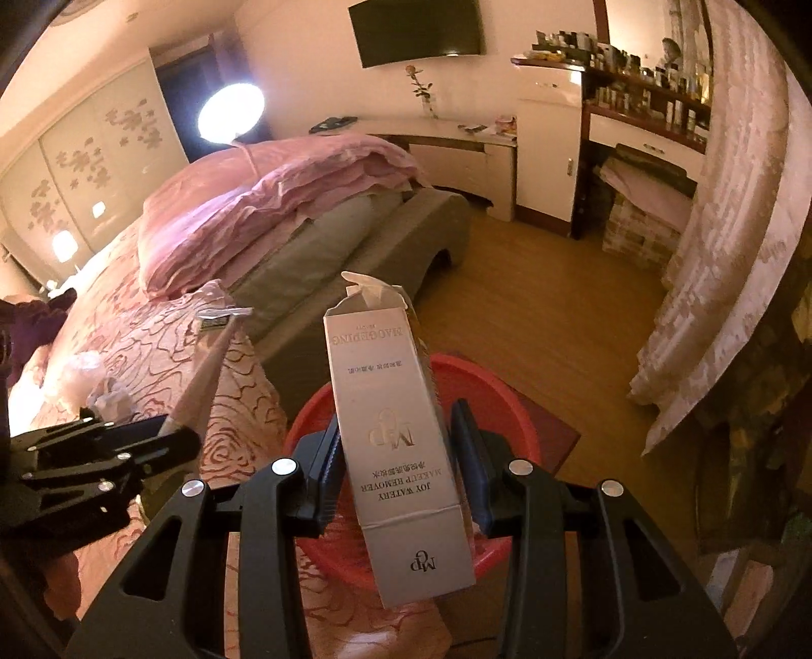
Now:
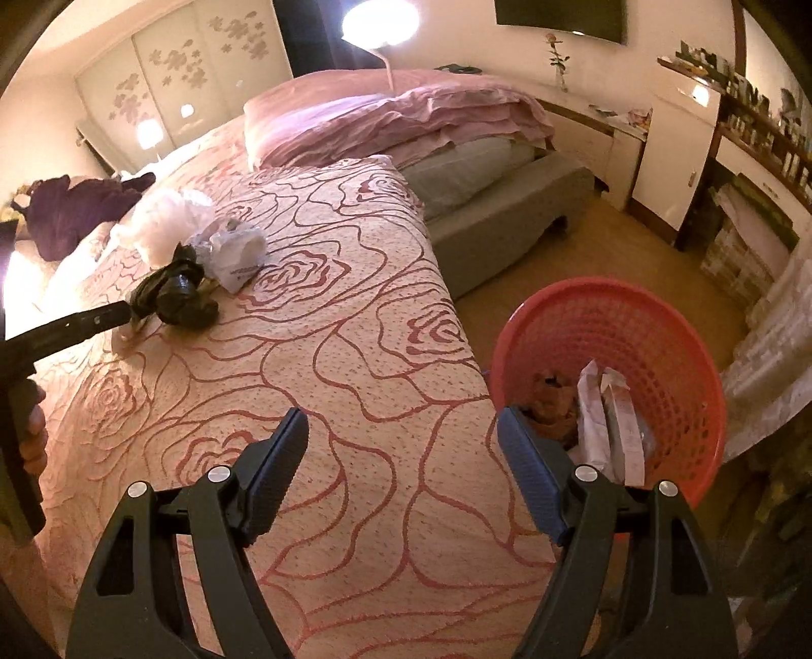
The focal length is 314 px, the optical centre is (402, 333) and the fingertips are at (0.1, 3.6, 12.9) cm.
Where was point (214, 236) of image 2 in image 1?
[100, 399]
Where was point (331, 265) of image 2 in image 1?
[166, 410]
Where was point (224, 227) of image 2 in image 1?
[106, 386]
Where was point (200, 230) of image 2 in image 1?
[94, 388]
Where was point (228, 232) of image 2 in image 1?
[107, 393]
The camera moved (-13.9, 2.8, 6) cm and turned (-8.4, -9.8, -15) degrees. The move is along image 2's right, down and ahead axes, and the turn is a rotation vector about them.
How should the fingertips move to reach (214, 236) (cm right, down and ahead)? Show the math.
Match in image 1: (100, 399)
Lens distortion: too large to triangulate
Depth ~ 18.8 cm
Right of the camera ~ -13.6 cm
Down from the camera ~ -7.0 cm
From the fingertips = (right, down, depth) - fingertips = (-13.6, -7.0, 18.8) - (0.1, 3.6, 12.9) = (-13.7, -10.6, 5.9) cm
Between the fingers? no
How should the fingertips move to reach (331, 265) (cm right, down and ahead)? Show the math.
Match in image 1: (166, 410)
Lens distortion: too large to triangulate
Depth ~ 20.5 cm
Right of the camera ~ -4.8 cm
Down from the camera ~ -4.6 cm
From the fingertips = (right, down, depth) - fingertips = (-4.8, -4.6, 20.5) - (0.1, 3.6, 12.9) = (-4.9, -8.2, 7.6) cm
Between the fingers? no
